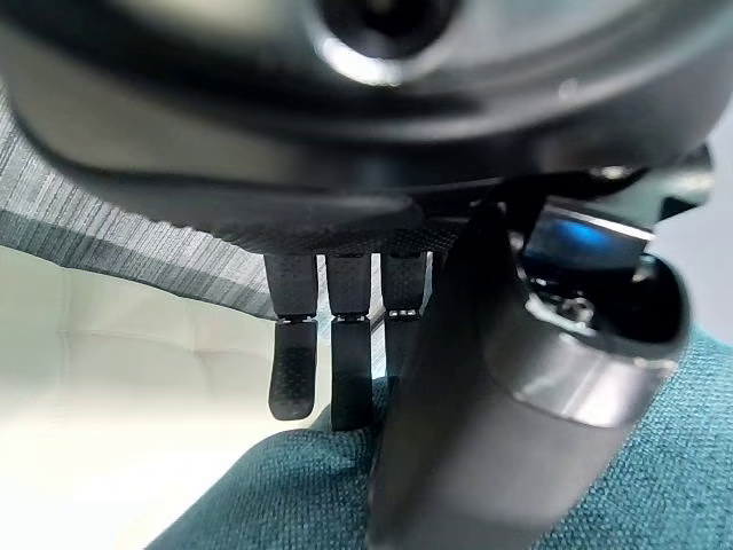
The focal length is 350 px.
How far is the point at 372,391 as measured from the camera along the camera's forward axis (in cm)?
12.7

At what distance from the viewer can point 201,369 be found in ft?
1.759

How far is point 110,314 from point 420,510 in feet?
1.771

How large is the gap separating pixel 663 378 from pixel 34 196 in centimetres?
59.4

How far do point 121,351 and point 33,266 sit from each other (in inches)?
5.87

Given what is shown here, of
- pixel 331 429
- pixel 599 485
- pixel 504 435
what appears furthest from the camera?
pixel 331 429

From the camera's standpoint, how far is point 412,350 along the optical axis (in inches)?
3.12

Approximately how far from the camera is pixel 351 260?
13.1 cm

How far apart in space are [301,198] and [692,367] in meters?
0.126

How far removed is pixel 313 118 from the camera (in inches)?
1.91

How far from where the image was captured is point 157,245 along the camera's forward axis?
1.678 ft

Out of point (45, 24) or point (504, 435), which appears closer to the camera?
point (45, 24)

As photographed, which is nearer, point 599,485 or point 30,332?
point 599,485

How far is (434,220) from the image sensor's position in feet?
0.247

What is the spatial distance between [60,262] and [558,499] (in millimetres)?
619

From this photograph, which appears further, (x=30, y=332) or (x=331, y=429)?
(x=30, y=332)

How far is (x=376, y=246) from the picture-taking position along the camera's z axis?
9.3 cm

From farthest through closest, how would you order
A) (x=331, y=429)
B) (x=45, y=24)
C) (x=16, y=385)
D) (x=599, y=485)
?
(x=16, y=385), (x=331, y=429), (x=599, y=485), (x=45, y=24)

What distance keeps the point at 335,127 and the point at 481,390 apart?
0.159 feet

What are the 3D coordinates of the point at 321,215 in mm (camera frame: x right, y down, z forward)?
(-12, -14, 67)

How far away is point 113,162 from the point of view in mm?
54

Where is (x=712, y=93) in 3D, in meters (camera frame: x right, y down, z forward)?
(0.044, -0.026, 0.046)

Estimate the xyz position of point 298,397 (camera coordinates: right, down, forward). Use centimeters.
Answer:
(-3.5, 4.4, 14.3)
